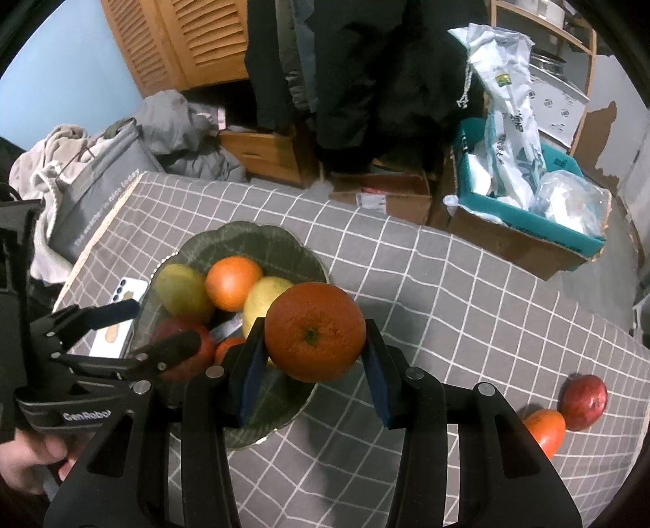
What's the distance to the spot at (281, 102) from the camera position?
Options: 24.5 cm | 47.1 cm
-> 47.1 cm
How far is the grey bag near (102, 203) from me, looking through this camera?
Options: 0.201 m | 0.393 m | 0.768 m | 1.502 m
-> 0.393 m
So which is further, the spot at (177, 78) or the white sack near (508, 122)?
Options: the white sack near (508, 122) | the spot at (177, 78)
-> the spot at (177, 78)
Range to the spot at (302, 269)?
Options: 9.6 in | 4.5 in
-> 9.6 in
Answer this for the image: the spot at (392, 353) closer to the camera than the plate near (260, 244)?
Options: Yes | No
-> Yes
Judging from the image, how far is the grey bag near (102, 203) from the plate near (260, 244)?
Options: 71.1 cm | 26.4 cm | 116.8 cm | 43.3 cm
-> 43.3 cm
